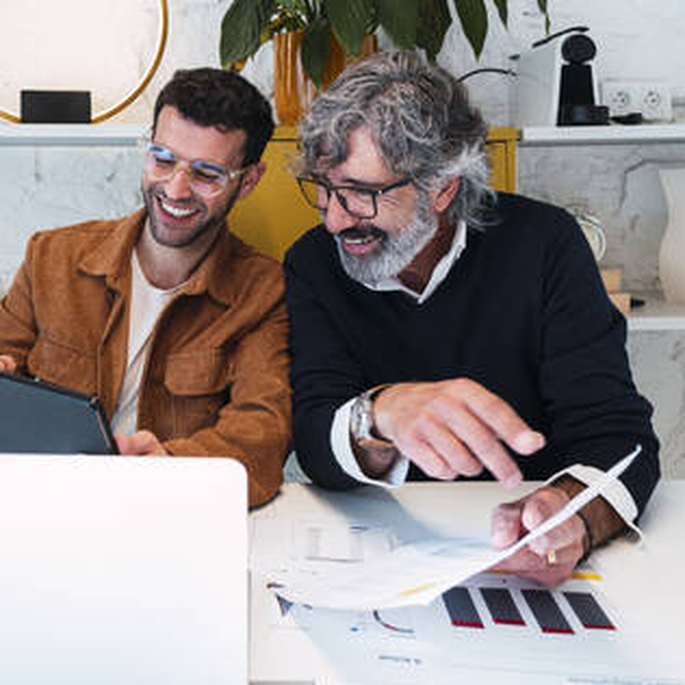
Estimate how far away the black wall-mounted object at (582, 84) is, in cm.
195.6
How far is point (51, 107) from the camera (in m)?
2.014
